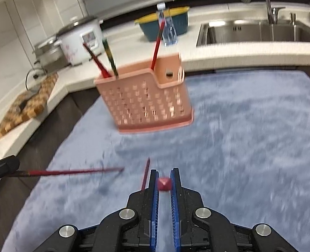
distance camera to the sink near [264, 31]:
817 millimeters
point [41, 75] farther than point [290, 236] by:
976 millimeters
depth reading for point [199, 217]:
70 millimeters
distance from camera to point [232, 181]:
272 millimeters
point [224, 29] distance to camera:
892 millimeters
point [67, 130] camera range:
796 millimeters
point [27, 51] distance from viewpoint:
1076 millimeters
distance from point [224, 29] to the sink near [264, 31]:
218 millimeters
